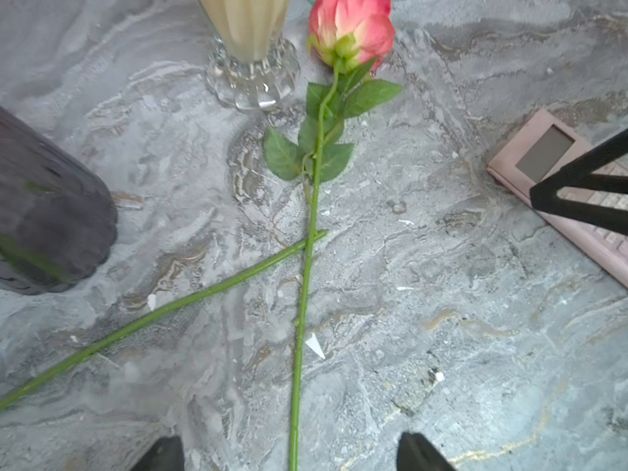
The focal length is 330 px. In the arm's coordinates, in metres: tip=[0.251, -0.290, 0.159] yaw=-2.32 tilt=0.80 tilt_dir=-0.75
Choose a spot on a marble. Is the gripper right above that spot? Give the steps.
Marble: pixel (564, 405)
Going straight down, the gripper lands at: (289, 407)
Error right in the image ≈ 0.198 m
Error up in the image ≈ 0.000 m
Image right, in the arm's axes = (cos(yaw), sin(yaw)) = (cos(-2.32), sin(-2.32)) = (-0.681, -0.732)
Image up, in the arm's axes = (-sin(yaw), cos(yaw)) = (0.732, -0.681)
Move = error right * image right + error up * image up = 0.198 * (-0.681, -0.732) + 0.000 * (0.732, -0.681) = (-0.135, -0.145) m
Target = tip + move = (0.251, -0.290) + (-0.135, -0.145) = (0.116, -0.435) m
Length of the move = sqrt((-0.135)^2 + (-0.145)^2) = 0.198 m
Lined up (within 0.02 m)? 0.198 >= 0.02, so no
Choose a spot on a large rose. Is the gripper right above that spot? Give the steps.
Large rose: pixel (352, 29)
Going straight down, the gripper lands at: (289, 407)
Error right in the image ≈ 0.053 m
Error up in the image ≈ 0.275 m
Image right, in the arm's axes = (cos(yaw), sin(yaw)) = (cos(-2.32), sin(-2.32)) = (-0.681, -0.732)
Image up, in the arm's axes = (-sin(yaw), cos(yaw)) = (0.732, -0.681)
Move = error right * image right + error up * image up = 0.053 * (-0.681, -0.732) + 0.275 * (0.732, -0.681) = (0.165, -0.226) m
Target = tip + move = (0.251, -0.290) + (0.165, -0.226) = (0.416, -0.516) m
Length of the move = sqrt(0.165^2 + (-0.226)^2) = 0.280 m
Lined up (within 0.02 m)? 0.280 >= 0.02, so no
